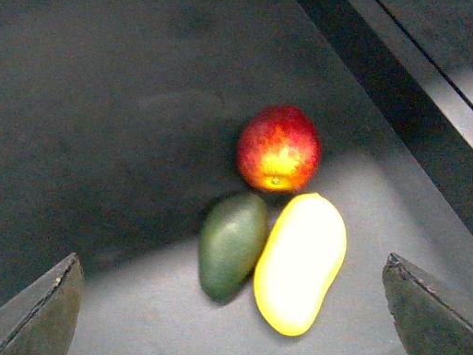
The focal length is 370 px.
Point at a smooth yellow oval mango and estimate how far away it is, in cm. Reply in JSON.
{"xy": [302, 254], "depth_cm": 30.3}
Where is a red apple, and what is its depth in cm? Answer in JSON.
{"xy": [278, 148], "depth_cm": 31.9}
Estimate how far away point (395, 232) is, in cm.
34.9
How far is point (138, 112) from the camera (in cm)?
41.7
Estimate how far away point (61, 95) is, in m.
0.435
